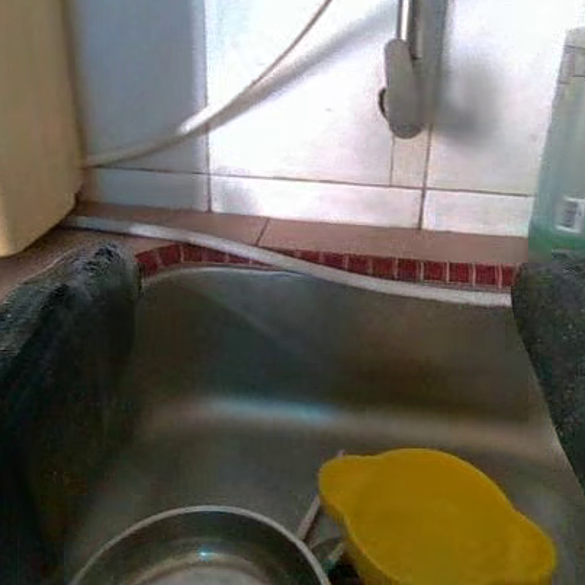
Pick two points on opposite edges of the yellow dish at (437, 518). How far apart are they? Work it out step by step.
Actual size: about 13.7 cm
Edges: (314, 518), (530, 518)
Size in the image = 530 - 314 = 216 px
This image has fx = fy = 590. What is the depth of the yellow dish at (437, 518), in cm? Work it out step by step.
Distance = focal length * actual size / size in the image = 590 * 13.7 / 216 = 37.4 cm
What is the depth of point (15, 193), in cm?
39.5
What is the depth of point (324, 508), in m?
0.41
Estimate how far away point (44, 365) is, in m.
0.07
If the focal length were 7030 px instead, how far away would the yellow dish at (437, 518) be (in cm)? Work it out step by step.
Distance = focal length * actual size / size in the image = 7030 * 13.7 / 216 = 445.9 cm
